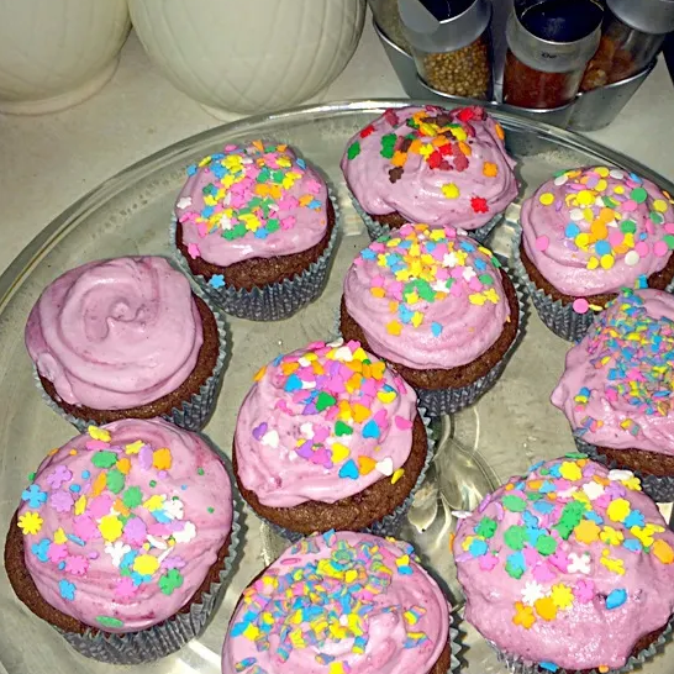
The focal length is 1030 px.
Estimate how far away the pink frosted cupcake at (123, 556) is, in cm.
33.9
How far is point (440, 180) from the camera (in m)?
0.414
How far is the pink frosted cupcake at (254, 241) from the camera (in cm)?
40.8
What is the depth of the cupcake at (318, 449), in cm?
35.8
